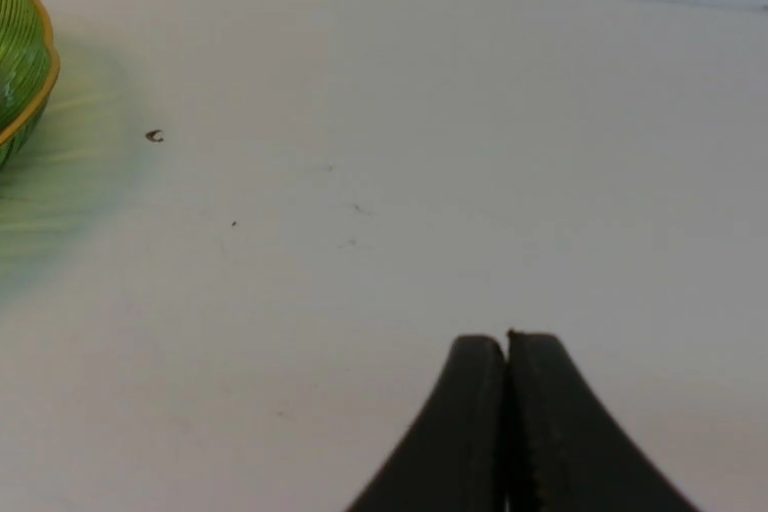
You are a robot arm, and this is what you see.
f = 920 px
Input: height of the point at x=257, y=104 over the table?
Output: It's 0 mm up.
